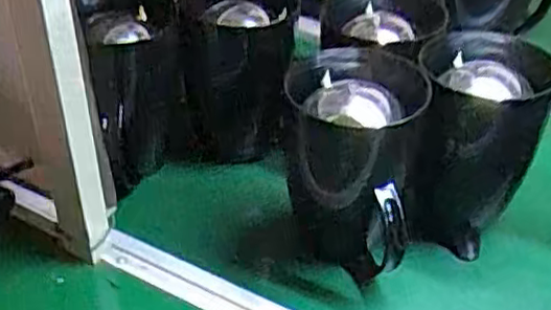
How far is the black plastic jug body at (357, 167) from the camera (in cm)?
71.6
